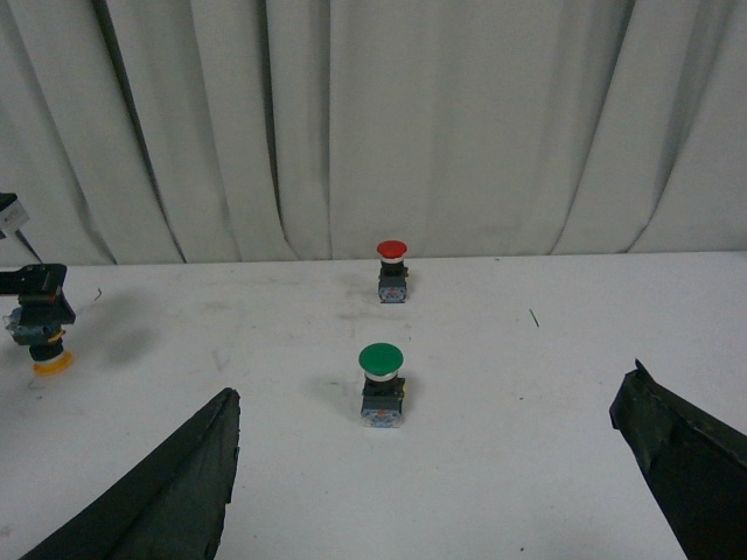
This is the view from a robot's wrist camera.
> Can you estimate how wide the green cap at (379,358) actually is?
About 3.4 centimetres across.
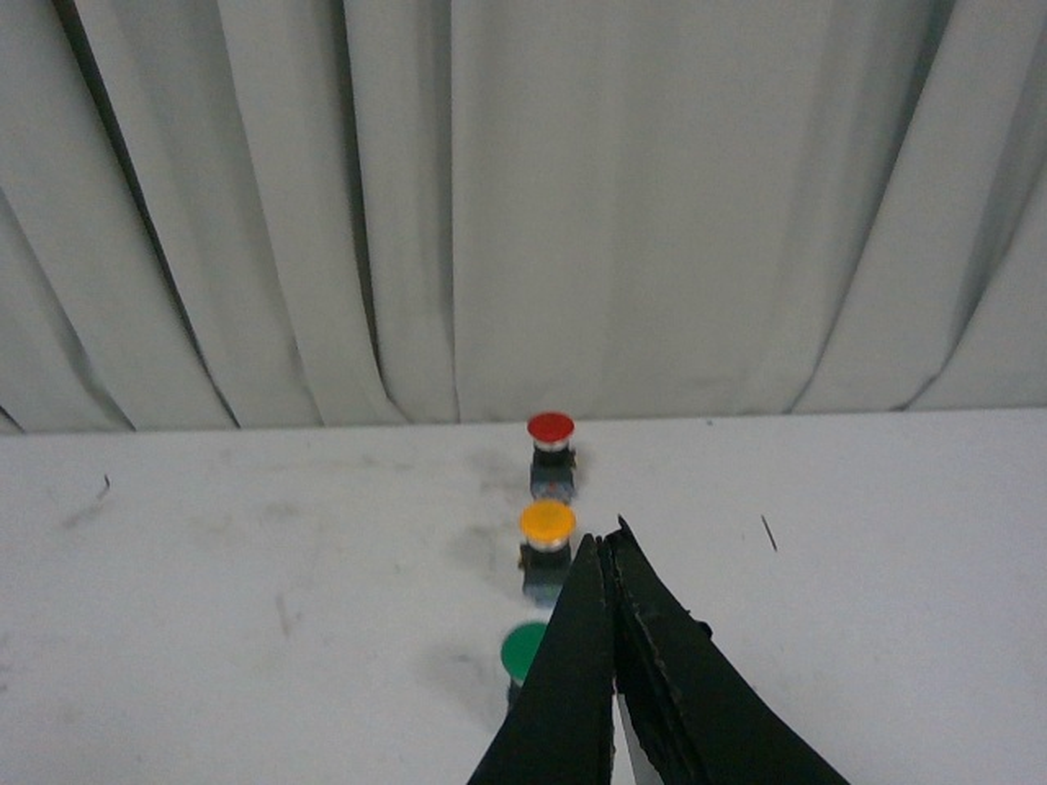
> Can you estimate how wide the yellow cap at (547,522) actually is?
About 3.6 centimetres across.
